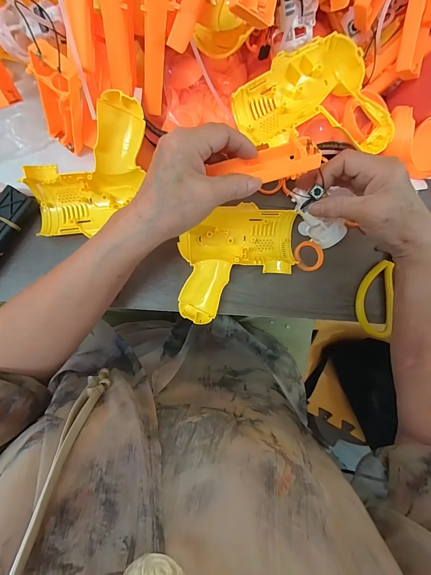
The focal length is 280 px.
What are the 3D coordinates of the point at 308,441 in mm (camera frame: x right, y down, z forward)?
(82, 136, 249)

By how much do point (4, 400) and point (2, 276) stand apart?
0.504 feet

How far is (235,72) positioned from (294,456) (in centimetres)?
38.1

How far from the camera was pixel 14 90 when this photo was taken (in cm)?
27.2

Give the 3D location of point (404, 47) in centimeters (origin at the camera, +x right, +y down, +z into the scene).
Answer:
(18.0, -22.9, 26.8)

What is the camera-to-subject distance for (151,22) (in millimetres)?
216

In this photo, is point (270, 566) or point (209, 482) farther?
point (209, 482)

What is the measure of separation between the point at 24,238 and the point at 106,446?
0.246m

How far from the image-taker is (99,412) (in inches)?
8.11

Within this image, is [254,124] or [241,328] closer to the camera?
[254,124]

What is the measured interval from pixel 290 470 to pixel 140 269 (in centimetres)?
23.8

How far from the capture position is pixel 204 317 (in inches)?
12.45

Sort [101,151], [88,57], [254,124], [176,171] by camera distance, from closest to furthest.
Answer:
[176,171] → [88,57] → [101,151] → [254,124]

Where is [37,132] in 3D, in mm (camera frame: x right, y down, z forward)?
(-197, -172, 312)

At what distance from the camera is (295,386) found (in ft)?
1.545

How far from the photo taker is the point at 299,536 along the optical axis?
163mm

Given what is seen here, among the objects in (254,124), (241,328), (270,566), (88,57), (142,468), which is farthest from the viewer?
(241,328)

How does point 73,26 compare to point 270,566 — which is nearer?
point 270,566

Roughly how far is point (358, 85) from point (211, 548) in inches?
15.62

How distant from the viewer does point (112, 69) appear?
24.9 centimetres

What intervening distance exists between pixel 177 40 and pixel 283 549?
1.165 feet

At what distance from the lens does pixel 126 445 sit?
0.593ft

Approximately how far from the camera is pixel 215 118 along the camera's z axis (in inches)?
12.08
